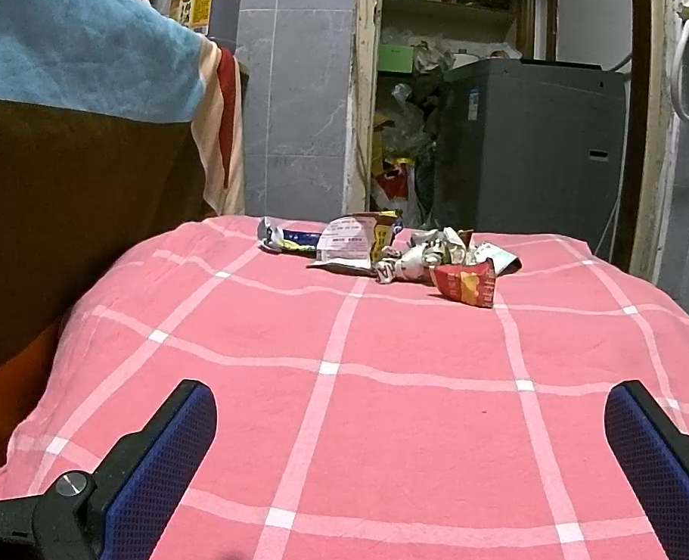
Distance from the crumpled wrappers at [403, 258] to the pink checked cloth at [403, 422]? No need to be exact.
Roughly 8in.
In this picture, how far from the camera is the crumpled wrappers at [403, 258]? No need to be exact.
Somewhere near 15in.
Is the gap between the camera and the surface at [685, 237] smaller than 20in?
no
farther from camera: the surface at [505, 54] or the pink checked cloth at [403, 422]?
Looks like the surface at [505, 54].
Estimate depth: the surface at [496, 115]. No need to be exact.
Looks like 47in.
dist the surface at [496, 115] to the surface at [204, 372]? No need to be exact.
47in
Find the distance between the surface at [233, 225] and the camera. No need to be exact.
Roughly 19in.
